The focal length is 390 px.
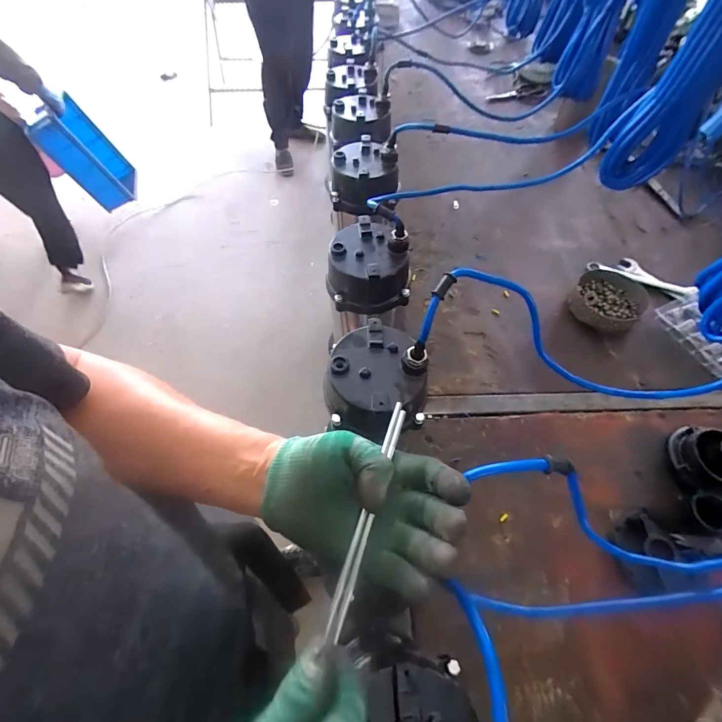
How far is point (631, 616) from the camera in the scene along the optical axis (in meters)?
0.52

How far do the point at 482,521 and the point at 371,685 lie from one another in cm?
34.4

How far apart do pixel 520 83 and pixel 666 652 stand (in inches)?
53.28

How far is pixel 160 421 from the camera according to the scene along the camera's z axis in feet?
1.10

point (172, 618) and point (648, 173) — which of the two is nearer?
point (172, 618)

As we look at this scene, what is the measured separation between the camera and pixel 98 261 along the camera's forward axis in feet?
6.24

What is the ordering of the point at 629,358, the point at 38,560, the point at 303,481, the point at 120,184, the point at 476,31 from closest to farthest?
the point at 38,560
the point at 303,481
the point at 629,358
the point at 476,31
the point at 120,184

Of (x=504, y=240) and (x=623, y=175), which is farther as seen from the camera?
(x=504, y=240)

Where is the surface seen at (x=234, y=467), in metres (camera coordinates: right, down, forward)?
(-0.105, 0.088, 0.325)

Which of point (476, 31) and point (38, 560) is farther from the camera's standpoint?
point (476, 31)

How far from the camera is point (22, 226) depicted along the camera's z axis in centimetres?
173.9

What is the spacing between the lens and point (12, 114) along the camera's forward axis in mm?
1377

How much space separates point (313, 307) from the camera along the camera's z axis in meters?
1.97

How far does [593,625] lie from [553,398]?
329 mm

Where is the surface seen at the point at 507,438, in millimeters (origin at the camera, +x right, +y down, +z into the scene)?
(241, 127, 646)

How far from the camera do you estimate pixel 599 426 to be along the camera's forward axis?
655 millimetres

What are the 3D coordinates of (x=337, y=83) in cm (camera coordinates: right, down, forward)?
(-4.6, -54.9, 77.4)

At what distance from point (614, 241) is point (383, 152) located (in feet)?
1.83

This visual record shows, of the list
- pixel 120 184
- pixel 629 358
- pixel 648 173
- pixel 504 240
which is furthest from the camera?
pixel 120 184

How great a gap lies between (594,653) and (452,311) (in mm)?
563

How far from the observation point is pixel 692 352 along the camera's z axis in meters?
0.72

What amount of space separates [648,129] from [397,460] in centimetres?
51.6

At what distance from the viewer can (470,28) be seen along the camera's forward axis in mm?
1278
